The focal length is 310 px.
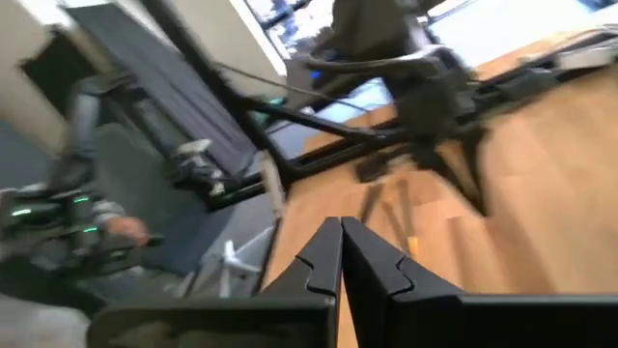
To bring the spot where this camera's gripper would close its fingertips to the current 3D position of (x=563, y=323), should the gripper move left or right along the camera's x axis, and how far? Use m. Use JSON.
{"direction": "right", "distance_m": 0.018}

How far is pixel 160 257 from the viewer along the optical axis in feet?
4.573

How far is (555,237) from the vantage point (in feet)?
1.139

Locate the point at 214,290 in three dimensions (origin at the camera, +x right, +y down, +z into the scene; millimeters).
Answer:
(-622, 725, 1931)

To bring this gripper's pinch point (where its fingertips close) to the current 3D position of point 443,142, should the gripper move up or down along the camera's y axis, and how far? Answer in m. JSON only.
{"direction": "up", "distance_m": 0.046}

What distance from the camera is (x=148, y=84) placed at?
2422mm

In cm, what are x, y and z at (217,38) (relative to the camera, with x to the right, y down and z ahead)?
(-104.6, -145.0, 334.0)

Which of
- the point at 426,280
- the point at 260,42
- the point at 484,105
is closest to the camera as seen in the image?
the point at 426,280

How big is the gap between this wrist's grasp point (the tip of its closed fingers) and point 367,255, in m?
0.035

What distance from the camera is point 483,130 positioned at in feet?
0.889

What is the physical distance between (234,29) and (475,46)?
2349 millimetres

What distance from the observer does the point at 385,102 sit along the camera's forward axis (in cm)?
77.5

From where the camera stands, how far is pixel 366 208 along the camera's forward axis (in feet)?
1.782

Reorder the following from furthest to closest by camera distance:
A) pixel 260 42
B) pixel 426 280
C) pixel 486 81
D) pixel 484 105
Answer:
pixel 260 42 → pixel 486 81 → pixel 484 105 → pixel 426 280

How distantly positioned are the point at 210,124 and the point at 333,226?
9.800ft

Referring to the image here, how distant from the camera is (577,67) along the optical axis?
1.588 feet

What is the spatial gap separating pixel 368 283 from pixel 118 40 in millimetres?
2924

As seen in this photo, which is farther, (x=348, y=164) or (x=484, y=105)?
(x=348, y=164)

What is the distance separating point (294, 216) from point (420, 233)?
0.271 m

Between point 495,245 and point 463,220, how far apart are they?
5.5 cm

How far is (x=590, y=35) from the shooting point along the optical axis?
52.0 cm

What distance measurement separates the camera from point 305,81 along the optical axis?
1.000 metres

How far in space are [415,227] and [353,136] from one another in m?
0.243

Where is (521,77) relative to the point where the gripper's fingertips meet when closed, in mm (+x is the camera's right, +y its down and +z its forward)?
(164, -99, 153)

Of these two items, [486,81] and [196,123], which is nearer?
[486,81]

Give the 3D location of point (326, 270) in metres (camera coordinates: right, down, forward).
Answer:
(0.002, 0.021, 0.066)

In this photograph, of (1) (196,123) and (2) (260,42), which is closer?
(1) (196,123)
